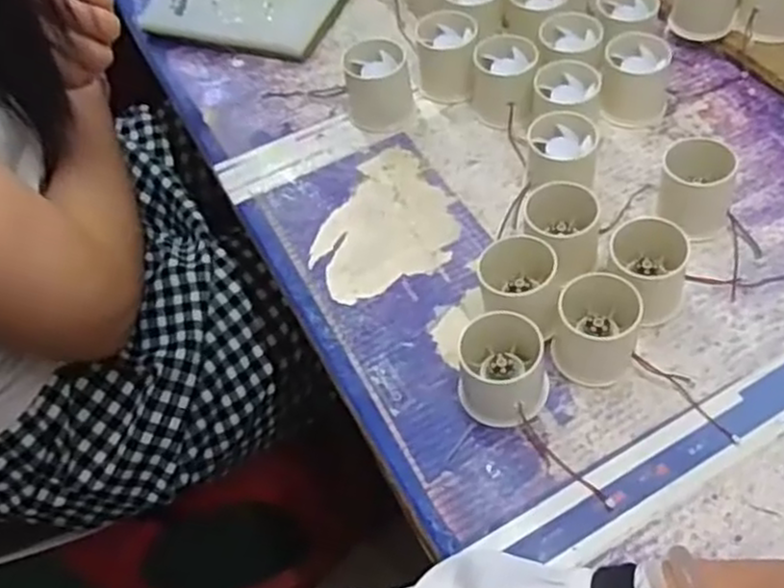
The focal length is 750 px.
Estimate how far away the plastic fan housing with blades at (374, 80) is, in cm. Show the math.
Edge pixels: (378, 38), (378, 133)
Physical size ≈ 7.7 cm
Size in pixels = 133 - 38 = 95 px
Distance from the camera = focal length * physical size / size in pixels = 750 * 7.7 / 95 = 60.8 cm
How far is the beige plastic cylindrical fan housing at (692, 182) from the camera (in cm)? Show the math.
Edge pixels: (697, 137), (697, 240)
Physical size ≈ 7.2 cm
Size in pixels = 240 - 137 = 103 px
Distance from the camera = focal length * physical size / size in pixels = 750 * 7.2 / 103 = 52.4 cm
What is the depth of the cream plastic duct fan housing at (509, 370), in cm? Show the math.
Edge pixels: (503, 311), (503, 429)
Physical size ≈ 7.3 cm
Size in pixels = 429 - 311 = 118 px
Distance from the camera = focal length * physical size / size in pixels = 750 * 7.3 / 118 = 46.4 cm
